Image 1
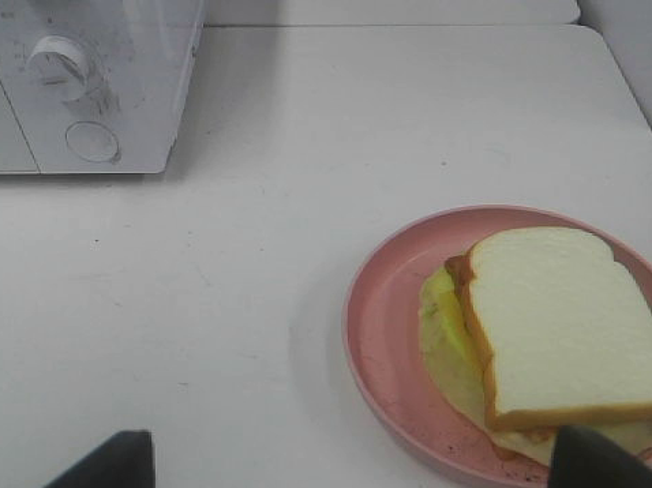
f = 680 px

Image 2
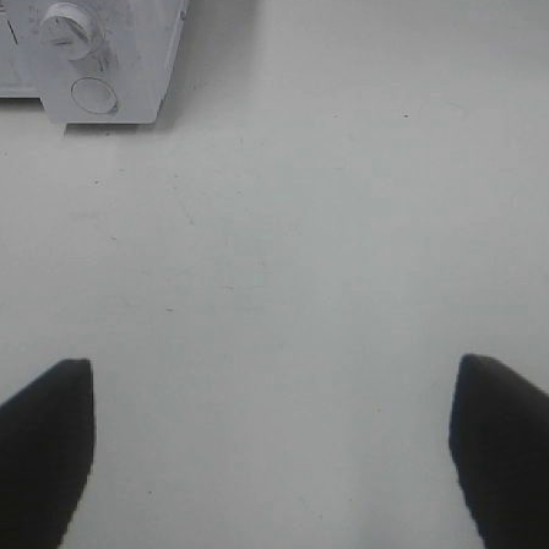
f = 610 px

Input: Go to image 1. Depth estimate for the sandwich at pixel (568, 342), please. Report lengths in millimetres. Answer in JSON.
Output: {"result_mm": 376}
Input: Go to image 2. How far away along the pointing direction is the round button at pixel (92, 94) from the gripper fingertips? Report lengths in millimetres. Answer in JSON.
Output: {"result_mm": 416}
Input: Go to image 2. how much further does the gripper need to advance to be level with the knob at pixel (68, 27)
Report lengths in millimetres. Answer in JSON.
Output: {"result_mm": 365}
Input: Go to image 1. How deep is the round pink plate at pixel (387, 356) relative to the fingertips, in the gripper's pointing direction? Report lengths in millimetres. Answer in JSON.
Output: {"result_mm": 283}
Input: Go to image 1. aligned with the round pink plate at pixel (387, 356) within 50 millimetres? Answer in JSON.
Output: {"result": false}
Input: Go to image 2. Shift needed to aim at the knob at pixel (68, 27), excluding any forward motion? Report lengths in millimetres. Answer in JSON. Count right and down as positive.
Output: {"right_mm": -138, "down_mm": -59}
